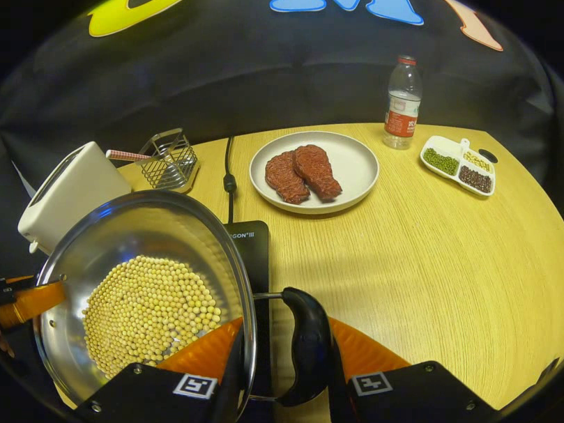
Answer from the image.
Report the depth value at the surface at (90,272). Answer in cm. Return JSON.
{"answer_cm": 18.8}
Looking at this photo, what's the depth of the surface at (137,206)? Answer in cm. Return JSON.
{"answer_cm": 19.2}
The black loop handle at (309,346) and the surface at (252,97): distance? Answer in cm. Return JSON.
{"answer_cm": 50.6}
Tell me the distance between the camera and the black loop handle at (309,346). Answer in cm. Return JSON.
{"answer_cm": 9.4}
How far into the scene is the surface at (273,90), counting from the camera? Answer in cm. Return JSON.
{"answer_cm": 42.7}
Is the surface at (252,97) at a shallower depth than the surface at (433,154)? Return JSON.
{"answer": false}
